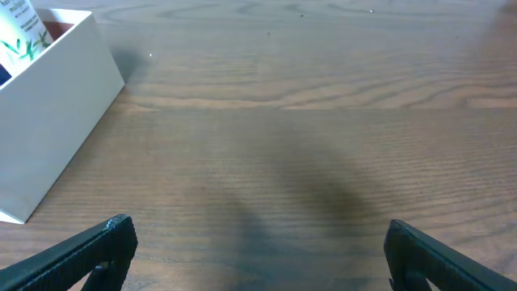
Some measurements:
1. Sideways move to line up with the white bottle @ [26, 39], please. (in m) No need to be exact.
0.21 m to the left
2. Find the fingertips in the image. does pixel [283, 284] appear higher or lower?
lower
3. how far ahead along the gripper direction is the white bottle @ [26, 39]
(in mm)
186 mm
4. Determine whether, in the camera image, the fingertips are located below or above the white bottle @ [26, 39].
below
